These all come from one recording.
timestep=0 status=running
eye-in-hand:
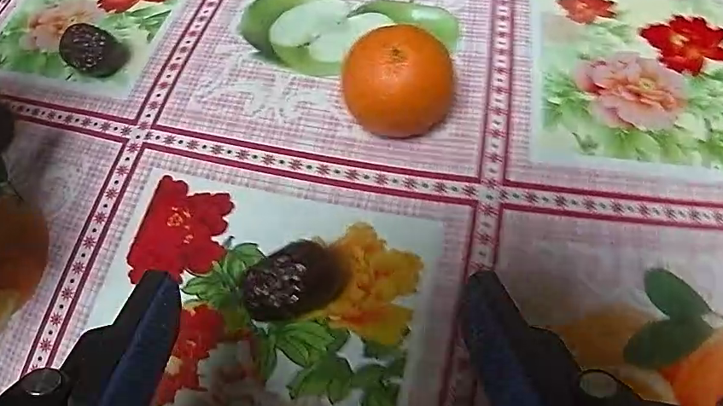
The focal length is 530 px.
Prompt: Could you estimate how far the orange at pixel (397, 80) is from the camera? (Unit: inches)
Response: 5.9 inches.

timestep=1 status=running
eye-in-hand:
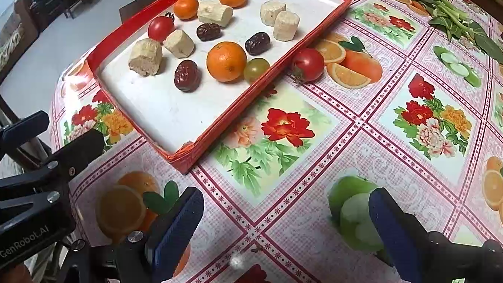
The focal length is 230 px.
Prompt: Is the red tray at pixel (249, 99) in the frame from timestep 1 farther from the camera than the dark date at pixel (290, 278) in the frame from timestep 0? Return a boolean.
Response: True

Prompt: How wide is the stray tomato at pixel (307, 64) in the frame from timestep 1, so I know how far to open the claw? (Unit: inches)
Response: 1.3 inches.

